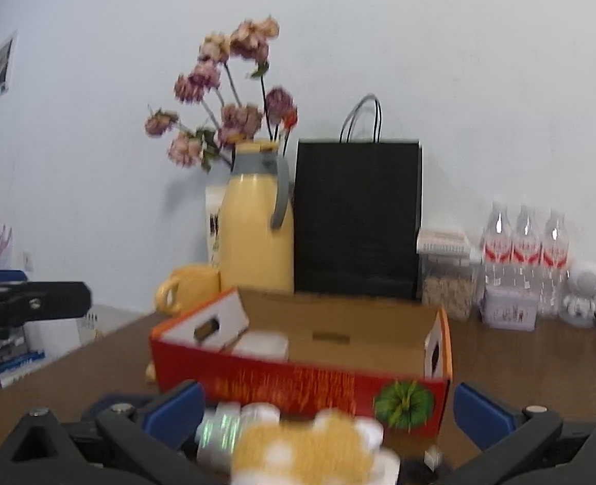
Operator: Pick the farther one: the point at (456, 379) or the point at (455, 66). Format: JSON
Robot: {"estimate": "point at (455, 66)"}
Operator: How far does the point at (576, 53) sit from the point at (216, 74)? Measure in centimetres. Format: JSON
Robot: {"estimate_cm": 76.0}
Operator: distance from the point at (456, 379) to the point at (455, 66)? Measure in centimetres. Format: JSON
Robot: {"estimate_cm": 64.2}
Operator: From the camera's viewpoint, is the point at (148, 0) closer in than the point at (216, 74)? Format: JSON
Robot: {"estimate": false}
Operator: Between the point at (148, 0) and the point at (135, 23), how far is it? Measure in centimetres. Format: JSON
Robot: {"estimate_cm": 8.9}
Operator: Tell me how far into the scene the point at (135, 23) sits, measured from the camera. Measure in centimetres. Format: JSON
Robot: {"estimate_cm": 104.3}
